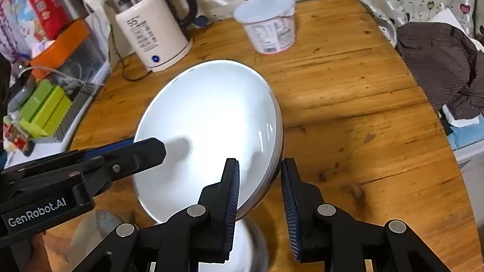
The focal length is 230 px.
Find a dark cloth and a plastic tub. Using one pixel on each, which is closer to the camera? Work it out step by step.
Dark cloth: pixel (455, 75), depth ≈ 44.8 cm
Plastic tub: pixel (266, 18), depth ≈ 37.3 cm
Compare the depths: 37.3 < 44.8
Closer to the camera: plastic tub
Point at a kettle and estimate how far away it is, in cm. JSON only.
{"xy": [148, 18], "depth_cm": 45.5}
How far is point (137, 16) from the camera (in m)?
0.44
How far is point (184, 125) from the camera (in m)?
0.18
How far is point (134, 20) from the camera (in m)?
0.45
